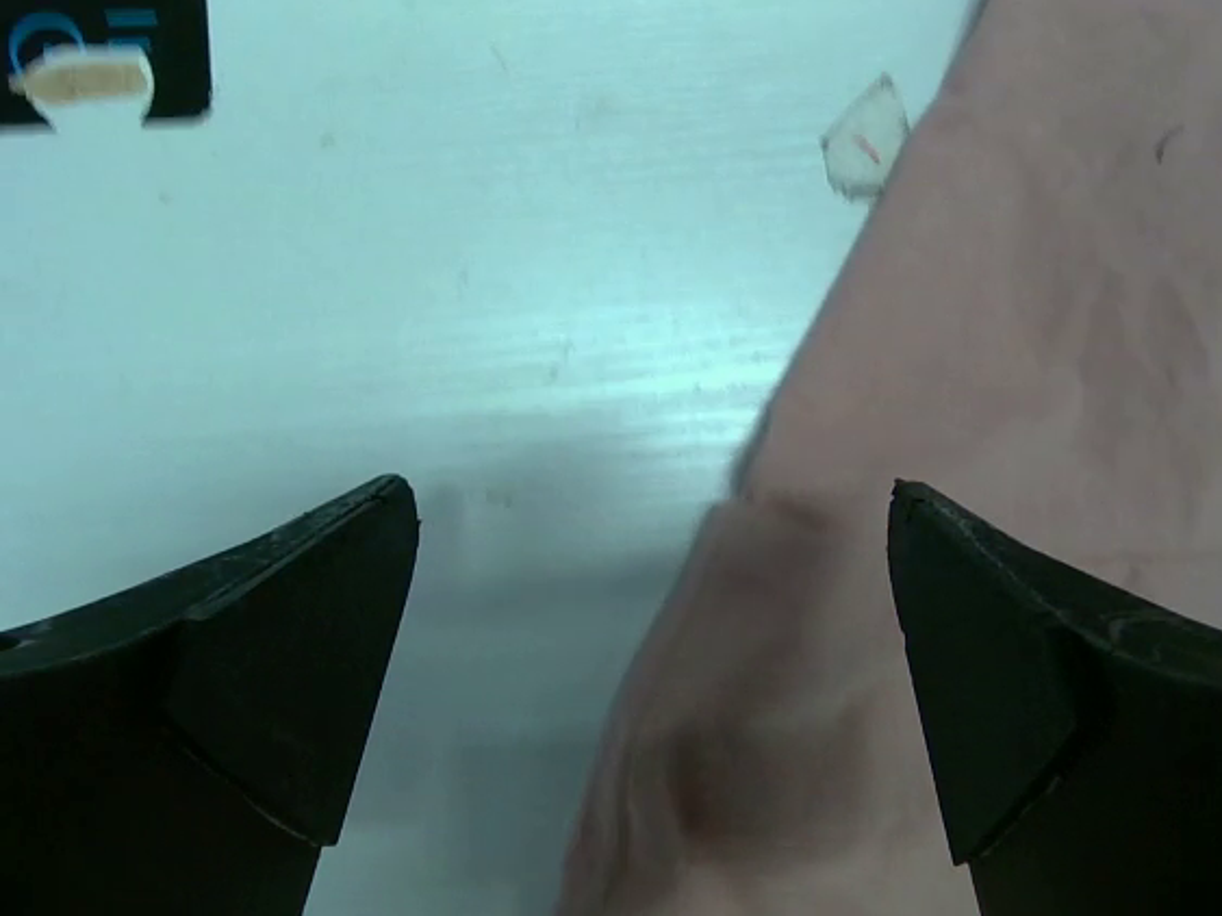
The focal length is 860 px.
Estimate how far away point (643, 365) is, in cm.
19.9
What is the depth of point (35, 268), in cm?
18.4
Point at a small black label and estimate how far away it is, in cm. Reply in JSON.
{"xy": [157, 16], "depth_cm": 19.1}
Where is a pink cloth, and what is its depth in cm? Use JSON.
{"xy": [1101, 320], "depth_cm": 21.4}
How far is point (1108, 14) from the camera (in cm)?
22.1
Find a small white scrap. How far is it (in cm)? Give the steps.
Position in the image: (864, 140)
Edge pixels: (834, 121), (899, 151)
Size in the image = √((899 − 834)² + (151 − 121)²) = 72 px
Physical size ≈ 1.8 cm
Depth = focal length × physical size / size in the image = 860 × 1.8 / 72 = 21.5 cm
